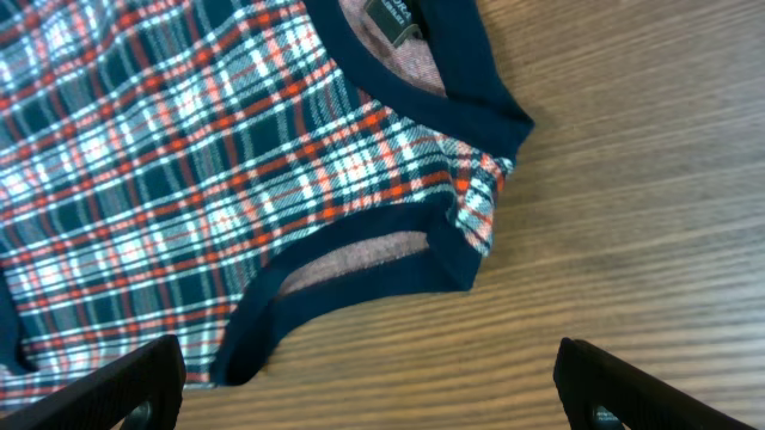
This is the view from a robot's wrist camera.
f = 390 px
Prompt: Rotate this image 180 degrees: would the navy-trimmed armhole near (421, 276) then appear higher than the plaid?
Response: yes

Prompt: To approach the plaid from the side facing the navy-trimmed armhole, do I come in from the left or right, in the camera view?
Response: right

Prompt: Which side of the plaid needs a block so the navy-trimmed armhole can't slide sideways into it, right or left, from the camera's view?
Response: right

